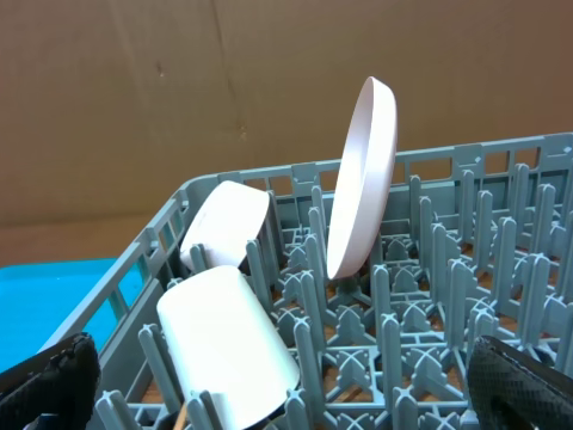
what is distance of pixel <426, 373> to the camera
A) 143 millimetres
B) 542 millimetres
C) 279 millimetres

C)

Need depth of pixel <481, 141> from the camera.
A) 315 millimetres
B) 559 millimetres

B)

Tell which is farther away: pixel <478, 35> or pixel <540, 301>.
A) pixel <540, 301>
B) pixel <478, 35>

B)

Give the depth of pixel <154, 406> relative to the camera.
A) 158 millimetres
B) 286 millimetres

B)

Now find how far pixel <154, 406> is from pixel <481, 141>.
A) 530 millimetres
B) 788 millimetres

A)

